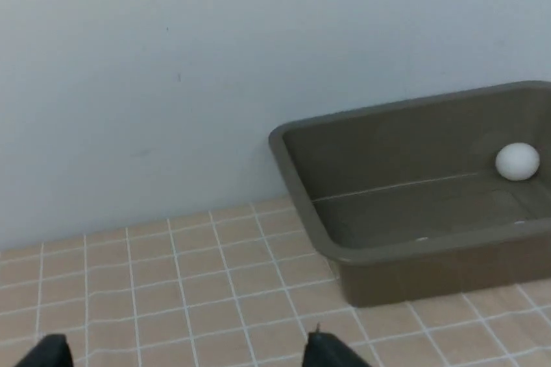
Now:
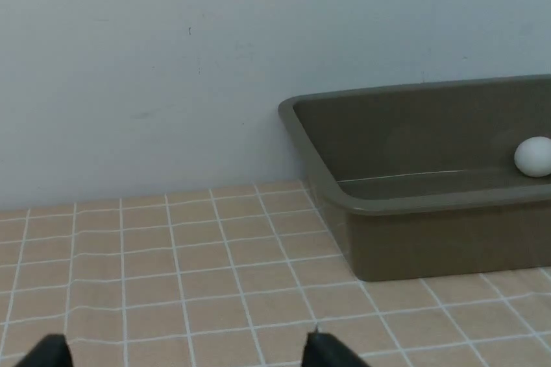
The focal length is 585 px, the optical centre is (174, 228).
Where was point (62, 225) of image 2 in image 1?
[74, 260]
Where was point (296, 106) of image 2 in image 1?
[285, 136]
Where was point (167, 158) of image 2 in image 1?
[166, 187]
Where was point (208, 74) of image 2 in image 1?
[199, 110]
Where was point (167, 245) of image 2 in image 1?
[173, 277]
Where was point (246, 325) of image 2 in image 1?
[250, 360]
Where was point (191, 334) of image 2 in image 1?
out of view
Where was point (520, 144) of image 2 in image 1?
[500, 150]
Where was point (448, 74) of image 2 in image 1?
[429, 89]
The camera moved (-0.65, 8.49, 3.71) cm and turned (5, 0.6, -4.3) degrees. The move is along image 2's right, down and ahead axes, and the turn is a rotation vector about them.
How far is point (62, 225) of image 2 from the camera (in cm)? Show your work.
In image 1: (74, 260)
Lens distortion: small
Without the rotation = (74, 260) rotated by (-5, -0.6, 4.3) degrees = (63, 304)
Disparity in y = 304 - 225 = 79 px
Pixels from centre = 304 - 228 = 76 px
Depth = (focal length × move down - pixels from centre × move ahead) / disparity = (585 × 8.49 - 76 × 3.71) / 79 = (4966.65 - 281.96) / 79 = 4684.69 / 79 = 59.3 cm
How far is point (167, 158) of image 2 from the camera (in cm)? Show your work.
In image 1: (166, 187)
Lens distortion: small
Without the rotation = (166, 187) rotated by (-5, -0.6, 4.3) degrees = (161, 237)
Disparity in y = 237 - 158 = 79 px
Pixels from centre = 237 - 228 = 9 px
Depth = (focal length × move down - pixels from centre × move ahead) / disparity = (585 × 8.49 - 9 × 3.71) / 79 = (4966.65 - 33.39) / 79 = 4933.26 / 79 = 62.4 cm
